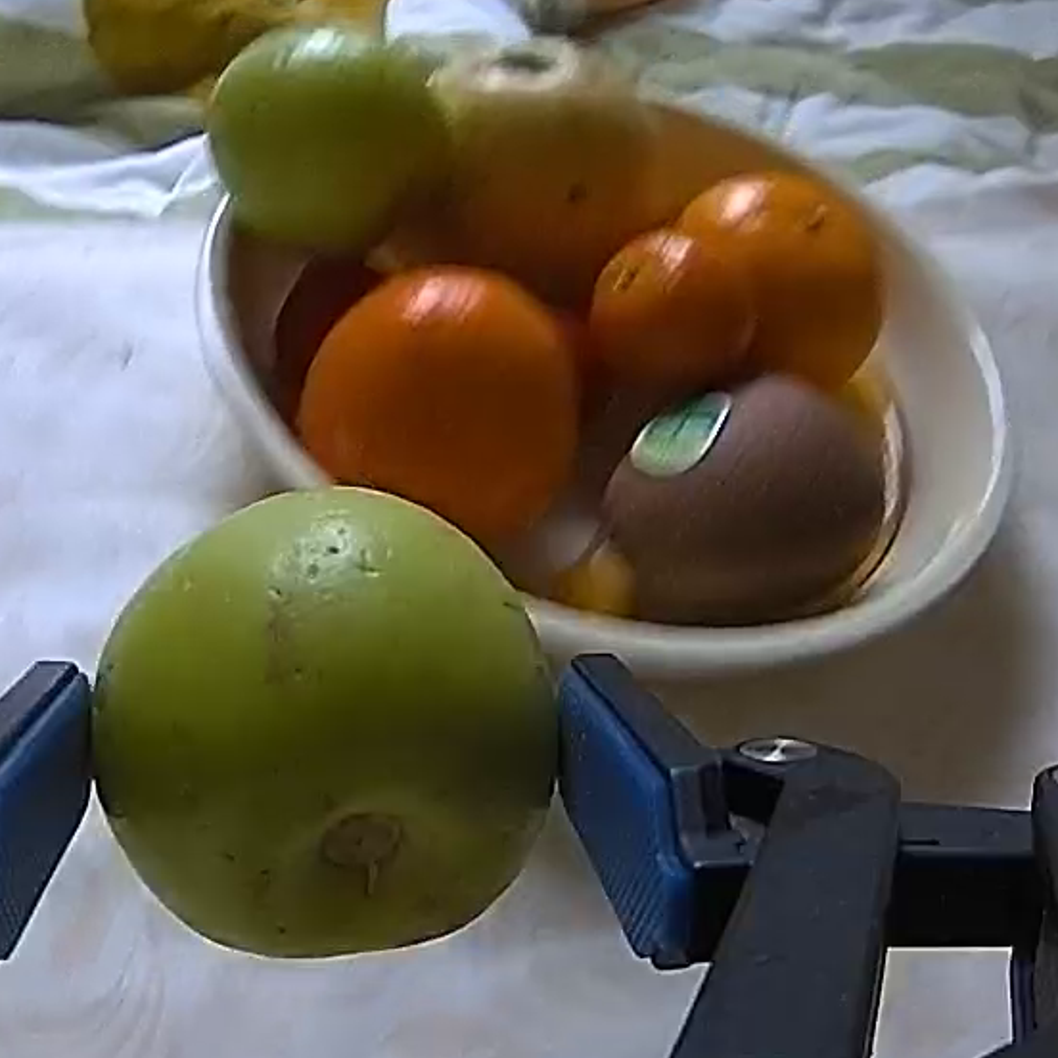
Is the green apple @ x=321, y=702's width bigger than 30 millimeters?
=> yes
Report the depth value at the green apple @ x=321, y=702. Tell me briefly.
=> Close to 123 millimeters.
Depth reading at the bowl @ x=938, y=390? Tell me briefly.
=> About 335 millimeters.
